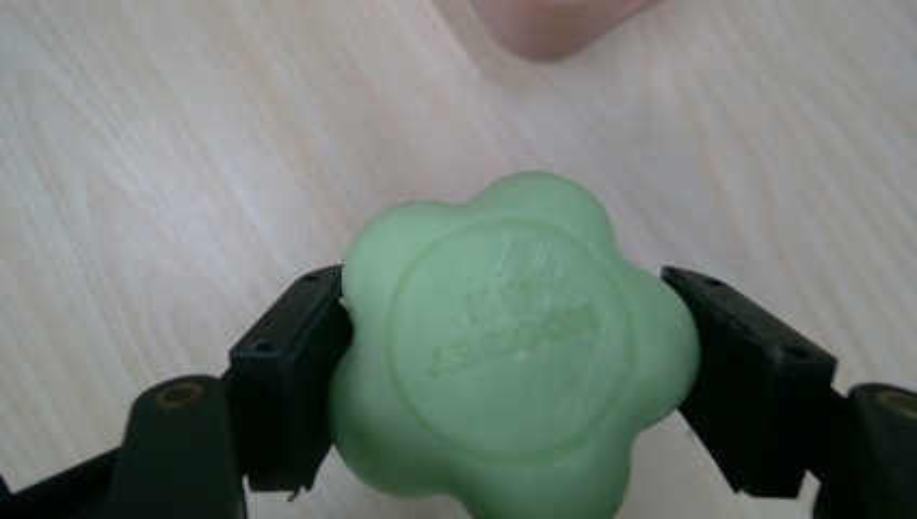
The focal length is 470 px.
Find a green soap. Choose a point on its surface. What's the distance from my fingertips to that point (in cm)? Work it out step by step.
Where the fingertips would meet: at (494, 295), depth ≈ 11.2 cm
Green soap: at (520, 360), depth ≈ 6.7 cm
Ahead = object depth − fingertip depth = 6.7 − 11.2 = -4.5 cm
Right of the fingertips ≈ 0.0 cm
Down from the fingertips ≈ 0.6 cm
Straight-line distance = √(ahead² + right² + down²) = √((-4.5)² + 0.0² + 0.6²) = 4.5 cm
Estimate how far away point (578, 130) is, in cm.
16.2
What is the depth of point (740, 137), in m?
0.164
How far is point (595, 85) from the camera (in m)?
0.164
